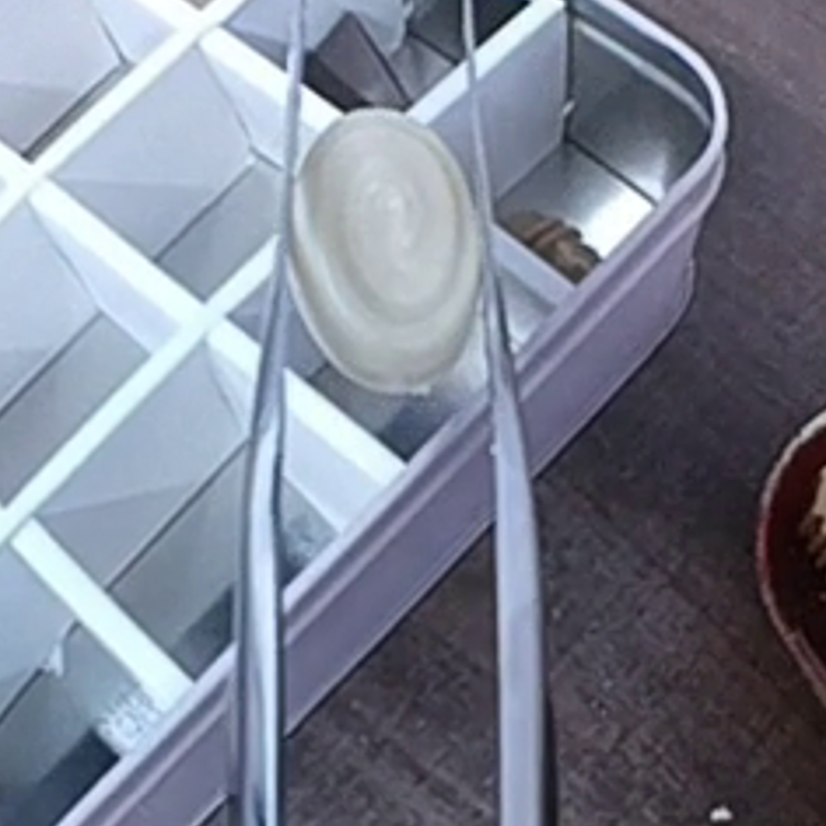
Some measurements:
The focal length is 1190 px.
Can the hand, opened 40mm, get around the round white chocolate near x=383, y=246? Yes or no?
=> yes
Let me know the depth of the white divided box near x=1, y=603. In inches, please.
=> 7.5in
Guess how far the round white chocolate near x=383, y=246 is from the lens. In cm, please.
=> 14.4cm
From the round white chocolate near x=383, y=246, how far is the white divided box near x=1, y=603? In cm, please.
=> 9.0cm
